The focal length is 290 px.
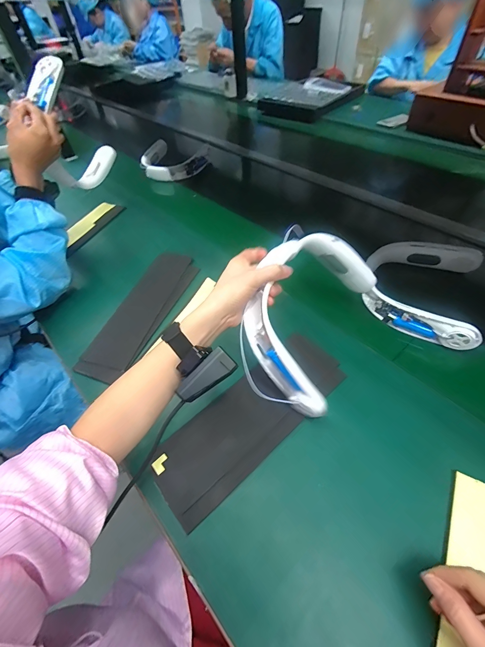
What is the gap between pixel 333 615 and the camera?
28.7 centimetres

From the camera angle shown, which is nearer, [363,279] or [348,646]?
[348,646]

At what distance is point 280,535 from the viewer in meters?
0.332

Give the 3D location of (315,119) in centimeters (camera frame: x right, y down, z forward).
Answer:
(27.7, -76.9, 111.0)

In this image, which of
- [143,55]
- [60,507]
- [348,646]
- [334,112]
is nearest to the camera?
[60,507]

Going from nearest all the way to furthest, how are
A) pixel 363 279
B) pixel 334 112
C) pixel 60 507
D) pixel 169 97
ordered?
pixel 60 507 < pixel 363 279 < pixel 334 112 < pixel 169 97

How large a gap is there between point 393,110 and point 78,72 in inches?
84.68

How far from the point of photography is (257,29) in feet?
4.824

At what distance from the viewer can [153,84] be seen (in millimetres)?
1586

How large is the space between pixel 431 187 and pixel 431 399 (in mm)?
1192

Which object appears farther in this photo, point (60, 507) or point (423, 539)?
point (423, 539)

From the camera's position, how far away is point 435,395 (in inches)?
16.19

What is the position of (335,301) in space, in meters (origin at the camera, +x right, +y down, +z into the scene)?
(0.152, -0.035, 0.482)

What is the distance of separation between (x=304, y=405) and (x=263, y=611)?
0.207 meters

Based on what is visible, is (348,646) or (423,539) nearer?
(348,646)

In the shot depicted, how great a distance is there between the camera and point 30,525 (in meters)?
0.206

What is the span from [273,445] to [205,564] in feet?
0.478

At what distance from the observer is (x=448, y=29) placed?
1.032 m

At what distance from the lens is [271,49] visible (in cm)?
152.0

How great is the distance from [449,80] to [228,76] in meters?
0.880

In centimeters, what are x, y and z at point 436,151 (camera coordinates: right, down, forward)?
(61.2, -54.2, 92.7)

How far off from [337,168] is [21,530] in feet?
8.511

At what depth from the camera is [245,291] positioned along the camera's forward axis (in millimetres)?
331
